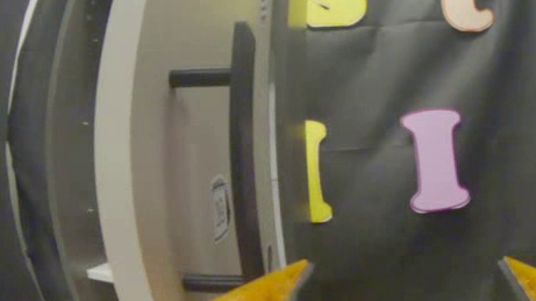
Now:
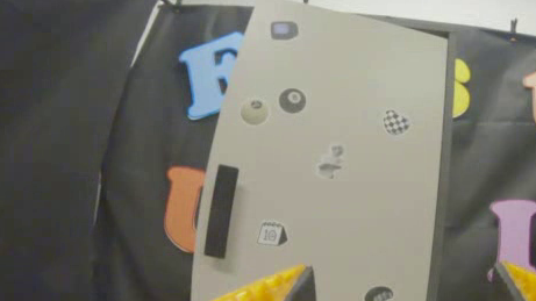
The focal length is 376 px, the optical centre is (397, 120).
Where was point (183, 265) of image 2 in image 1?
[92, 236]
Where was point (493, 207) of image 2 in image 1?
[405, 121]
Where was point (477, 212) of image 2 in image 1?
[388, 128]
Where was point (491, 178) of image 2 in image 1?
[400, 88]
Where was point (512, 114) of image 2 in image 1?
[418, 14]
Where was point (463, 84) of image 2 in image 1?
out of view
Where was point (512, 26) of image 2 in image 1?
out of view
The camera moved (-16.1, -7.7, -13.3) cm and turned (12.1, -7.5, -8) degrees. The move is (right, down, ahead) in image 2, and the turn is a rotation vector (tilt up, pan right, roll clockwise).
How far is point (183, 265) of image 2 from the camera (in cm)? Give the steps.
In image 1: (92, 236)
Lens distortion: too large to triangulate
Estimated depth ≈ 89.8 cm
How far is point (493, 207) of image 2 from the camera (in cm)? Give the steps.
In image 1: (405, 121)
Lens distortion: too large to triangulate
Estimated depth ≈ 108.2 cm
